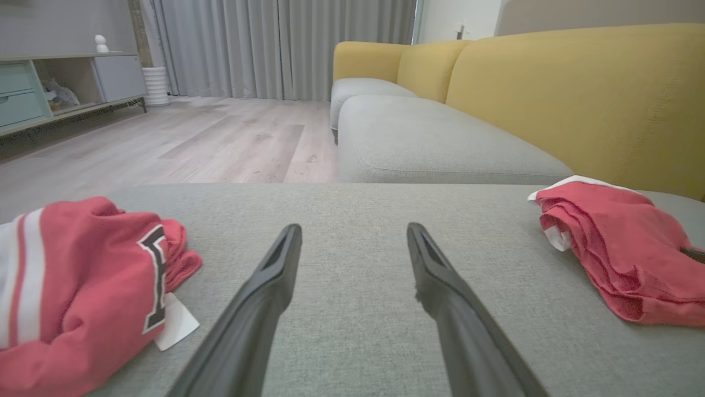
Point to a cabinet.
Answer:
(55, 82)

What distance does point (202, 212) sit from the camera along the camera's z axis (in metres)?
0.306

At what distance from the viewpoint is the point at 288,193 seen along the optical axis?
0.354m

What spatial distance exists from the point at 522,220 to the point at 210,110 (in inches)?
119.05

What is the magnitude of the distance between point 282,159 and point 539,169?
1246 mm

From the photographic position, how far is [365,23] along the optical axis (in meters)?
3.116

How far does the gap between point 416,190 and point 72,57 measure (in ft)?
8.379

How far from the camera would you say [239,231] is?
10.65 inches

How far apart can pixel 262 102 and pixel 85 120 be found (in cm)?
165.4

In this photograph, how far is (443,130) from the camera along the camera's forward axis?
2.491 ft

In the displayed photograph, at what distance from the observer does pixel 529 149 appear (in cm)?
70.8

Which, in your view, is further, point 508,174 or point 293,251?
point 508,174

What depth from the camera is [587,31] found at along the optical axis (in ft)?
2.357

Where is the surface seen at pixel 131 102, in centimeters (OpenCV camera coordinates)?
(-216.1, -104.8, 251.5)

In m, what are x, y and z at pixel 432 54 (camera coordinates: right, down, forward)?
(0.506, -1.018, 1.738)

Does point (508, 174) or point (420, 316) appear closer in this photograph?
point (420, 316)

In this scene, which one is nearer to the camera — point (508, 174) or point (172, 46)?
point (508, 174)

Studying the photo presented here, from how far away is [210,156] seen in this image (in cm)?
151.1
